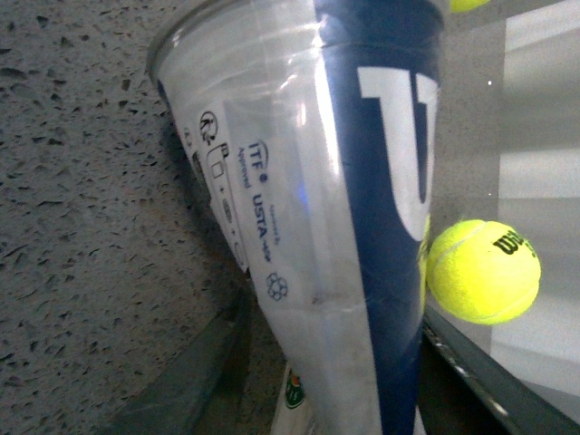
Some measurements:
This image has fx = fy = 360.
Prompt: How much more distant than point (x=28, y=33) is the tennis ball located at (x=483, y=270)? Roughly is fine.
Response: 12 cm.

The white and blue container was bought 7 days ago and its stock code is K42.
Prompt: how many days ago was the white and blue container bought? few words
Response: 7 days ago

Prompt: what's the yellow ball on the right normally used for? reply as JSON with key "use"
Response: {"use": "playing tennis"}

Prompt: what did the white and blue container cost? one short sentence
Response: I can't tell its price from the photo.

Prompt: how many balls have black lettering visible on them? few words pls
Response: Just one

